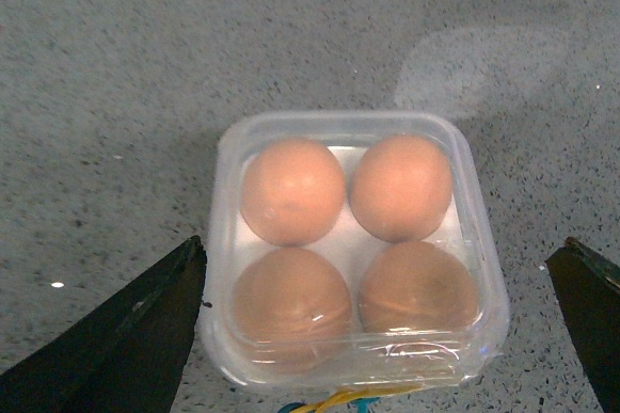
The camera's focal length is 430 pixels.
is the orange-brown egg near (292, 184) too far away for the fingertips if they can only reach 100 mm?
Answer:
No.
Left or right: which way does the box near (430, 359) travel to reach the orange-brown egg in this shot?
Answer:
Left.
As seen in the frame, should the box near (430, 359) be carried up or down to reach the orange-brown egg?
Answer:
Up.
